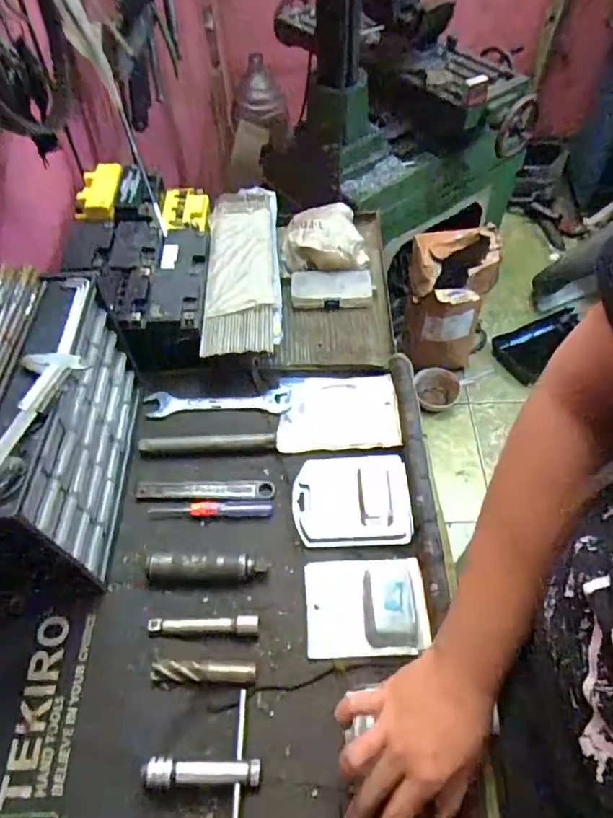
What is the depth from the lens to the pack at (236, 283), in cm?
84.3
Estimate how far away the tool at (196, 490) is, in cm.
68.5
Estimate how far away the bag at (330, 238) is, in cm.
91.5
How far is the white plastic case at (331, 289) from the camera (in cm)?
88.6
